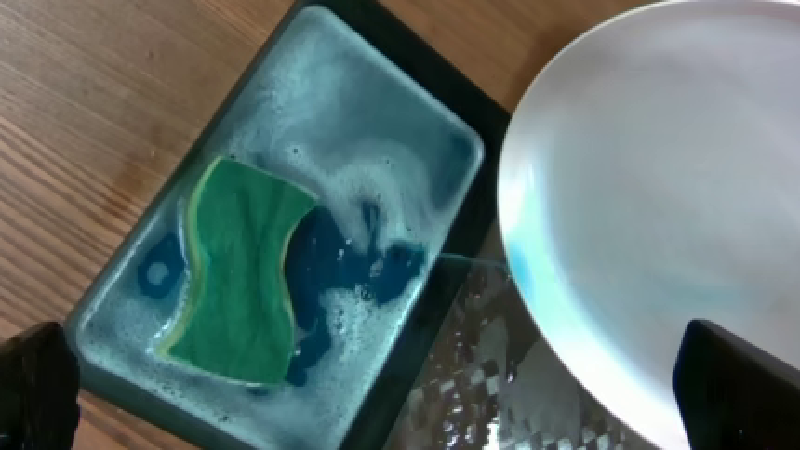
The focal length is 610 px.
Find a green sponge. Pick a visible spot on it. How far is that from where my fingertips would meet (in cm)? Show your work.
Where the fingertips would meet: at (371, 355), depth ≈ 9.5 cm
Green sponge: at (237, 272), depth ≈ 35.2 cm
Ahead = object depth − fingertip depth = 35.2 − 9.5 = 25.7 cm
Right of the fingertips ≈ -8.1 cm
Down from the fingertips ≈ 4.2 cm
Distance = √(ahead² + right² + down²) = √(25.7² + (-8.1)² + 4.2²) = 27.3 cm
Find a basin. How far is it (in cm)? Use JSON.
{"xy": [339, 49], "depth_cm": 40.7}
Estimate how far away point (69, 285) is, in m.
0.318
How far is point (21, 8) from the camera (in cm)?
32.7
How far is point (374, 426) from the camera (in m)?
0.379
